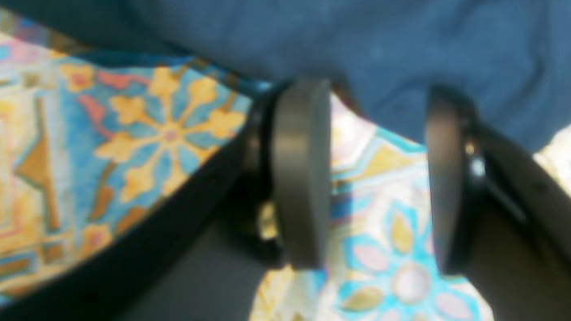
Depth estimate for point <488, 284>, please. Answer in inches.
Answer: 3.4 inches
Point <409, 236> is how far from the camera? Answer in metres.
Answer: 0.190 metres
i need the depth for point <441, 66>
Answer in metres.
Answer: 0.190 metres
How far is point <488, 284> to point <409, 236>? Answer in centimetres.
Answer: 10.4 centimetres
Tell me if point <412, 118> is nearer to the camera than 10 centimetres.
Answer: no
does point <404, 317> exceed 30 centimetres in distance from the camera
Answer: no
